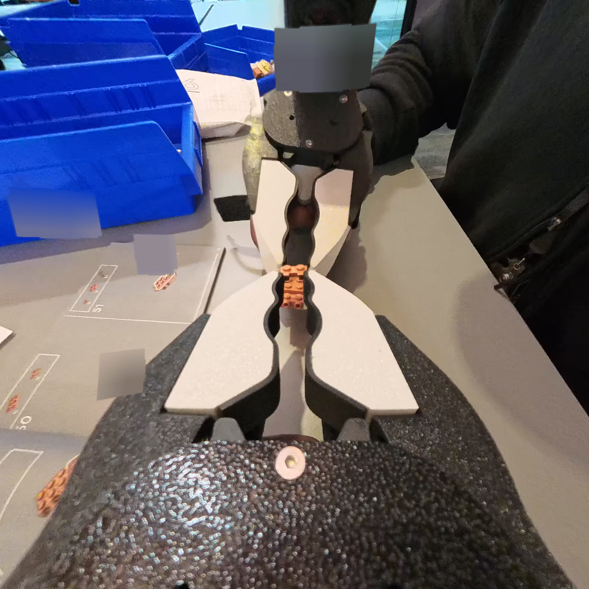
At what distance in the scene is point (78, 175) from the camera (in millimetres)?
230

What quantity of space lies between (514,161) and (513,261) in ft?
0.284

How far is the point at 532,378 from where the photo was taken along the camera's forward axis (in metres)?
0.183

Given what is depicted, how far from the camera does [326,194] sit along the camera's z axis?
0.177 metres

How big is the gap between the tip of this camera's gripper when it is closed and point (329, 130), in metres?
0.114

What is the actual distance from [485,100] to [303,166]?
21.2 centimetres

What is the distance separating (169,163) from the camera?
0.790ft

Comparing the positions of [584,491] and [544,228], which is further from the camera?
[544,228]

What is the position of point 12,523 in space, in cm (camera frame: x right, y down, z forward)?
(-13.3, 10.8, 11.6)

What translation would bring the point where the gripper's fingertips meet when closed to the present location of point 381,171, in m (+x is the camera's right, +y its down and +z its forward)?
(0.120, -0.158, 0.196)

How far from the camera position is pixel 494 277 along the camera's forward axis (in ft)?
0.785

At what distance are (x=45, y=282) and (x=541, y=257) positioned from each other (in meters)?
0.445

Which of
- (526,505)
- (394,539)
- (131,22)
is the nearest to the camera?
(394,539)

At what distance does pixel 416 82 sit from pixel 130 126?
0.311 metres

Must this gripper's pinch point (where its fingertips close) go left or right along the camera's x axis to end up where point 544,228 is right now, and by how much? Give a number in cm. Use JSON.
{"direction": "right", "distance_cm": 19.4}

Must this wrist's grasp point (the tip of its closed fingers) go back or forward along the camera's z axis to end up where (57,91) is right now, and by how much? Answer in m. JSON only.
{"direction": "forward", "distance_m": 0.181}

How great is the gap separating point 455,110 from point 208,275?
36.6 cm

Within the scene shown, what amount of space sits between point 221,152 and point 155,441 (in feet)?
1.383

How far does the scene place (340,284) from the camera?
0.773ft

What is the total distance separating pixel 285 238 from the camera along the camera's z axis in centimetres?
17.6

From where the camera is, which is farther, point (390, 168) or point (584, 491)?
point (390, 168)

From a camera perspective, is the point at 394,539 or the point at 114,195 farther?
the point at 114,195

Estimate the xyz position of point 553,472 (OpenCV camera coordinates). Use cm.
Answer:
(15.8, 10.9, 15.1)

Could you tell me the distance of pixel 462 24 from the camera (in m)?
0.257

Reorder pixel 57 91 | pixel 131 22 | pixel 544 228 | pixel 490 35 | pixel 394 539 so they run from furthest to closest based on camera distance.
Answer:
pixel 131 22, pixel 57 91, pixel 490 35, pixel 544 228, pixel 394 539

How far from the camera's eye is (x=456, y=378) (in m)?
0.184

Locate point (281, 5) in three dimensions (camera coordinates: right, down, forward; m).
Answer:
(-0.089, -1.941, 1.657)
